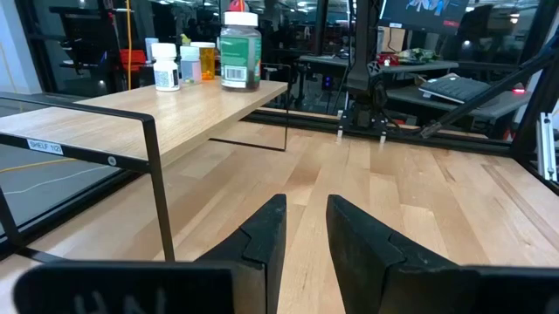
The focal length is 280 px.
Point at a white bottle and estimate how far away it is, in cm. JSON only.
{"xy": [166, 64], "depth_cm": 44.3}
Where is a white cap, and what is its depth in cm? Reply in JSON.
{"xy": [245, 18], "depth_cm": 46.3}
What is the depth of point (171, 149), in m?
0.25
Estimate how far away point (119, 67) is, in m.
2.07
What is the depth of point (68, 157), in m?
0.26
